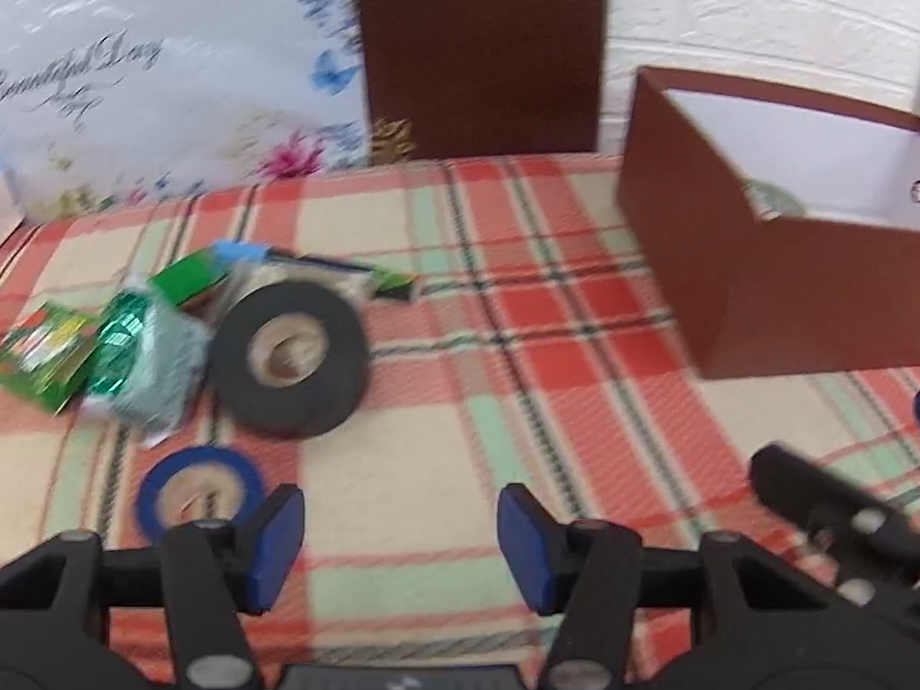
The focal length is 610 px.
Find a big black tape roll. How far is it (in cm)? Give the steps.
Pixel: (289, 351)
Edge pixels: (209, 359), (369, 359)
Apparent size = 369 - 209 = 160 px
Physical size ≈ 7.8 cm
Distance from the camera = focal length · physical size / apparent size = 610 · 7.8 / 160 = 29.7 cm
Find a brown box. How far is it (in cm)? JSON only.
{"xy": [894, 270], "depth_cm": 23.2}
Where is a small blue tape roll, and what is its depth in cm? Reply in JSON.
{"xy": [199, 454], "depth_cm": 25.3}
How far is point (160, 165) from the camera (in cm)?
47.9
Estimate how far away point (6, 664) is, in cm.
5.4
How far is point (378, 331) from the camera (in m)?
0.338
